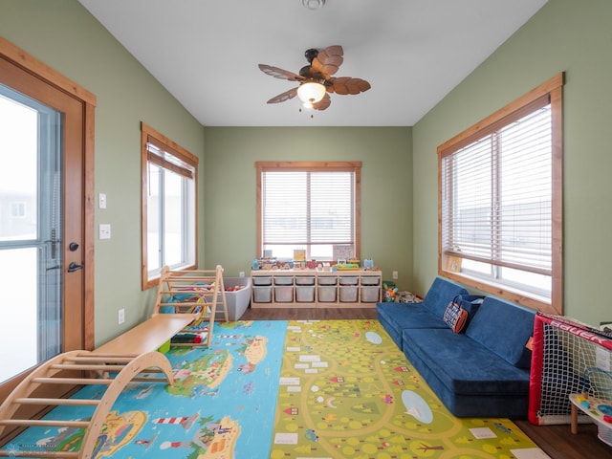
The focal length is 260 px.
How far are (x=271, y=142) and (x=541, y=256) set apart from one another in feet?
12.5

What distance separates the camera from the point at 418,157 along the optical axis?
4.25 meters

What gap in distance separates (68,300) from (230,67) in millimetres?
2565

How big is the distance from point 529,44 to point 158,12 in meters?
2.99

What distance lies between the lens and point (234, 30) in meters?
2.25

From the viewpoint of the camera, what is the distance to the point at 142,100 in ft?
9.09

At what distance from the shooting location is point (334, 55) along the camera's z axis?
2043mm

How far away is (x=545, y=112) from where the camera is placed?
2051mm

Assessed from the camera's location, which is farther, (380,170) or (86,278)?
(380,170)

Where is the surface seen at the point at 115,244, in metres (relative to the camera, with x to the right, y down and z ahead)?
(-1.73, 0.13, 2.38)

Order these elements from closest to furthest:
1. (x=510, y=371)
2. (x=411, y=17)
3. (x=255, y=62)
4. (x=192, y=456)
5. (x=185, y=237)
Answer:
(x=192, y=456) < (x=510, y=371) < (x=411, y=17) < (x=255, y=62) < (x=185, y=237)

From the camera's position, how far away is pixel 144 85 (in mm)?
2799

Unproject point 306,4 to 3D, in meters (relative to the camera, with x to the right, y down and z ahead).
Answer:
(0.00, -1.68, 1.96)

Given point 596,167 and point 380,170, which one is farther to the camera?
point 380,170

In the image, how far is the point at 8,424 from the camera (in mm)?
1323

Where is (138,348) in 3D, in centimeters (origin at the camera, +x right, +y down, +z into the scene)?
(-130, 92, 204)

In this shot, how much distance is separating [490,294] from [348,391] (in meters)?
1.72

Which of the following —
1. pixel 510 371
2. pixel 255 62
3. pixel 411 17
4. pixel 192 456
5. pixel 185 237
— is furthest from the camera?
pixel 185 237

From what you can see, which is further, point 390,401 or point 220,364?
point 220,364

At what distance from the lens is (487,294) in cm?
267

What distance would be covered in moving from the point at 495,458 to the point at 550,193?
6.01ft

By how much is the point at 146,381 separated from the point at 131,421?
46 cm

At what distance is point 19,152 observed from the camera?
163 cm
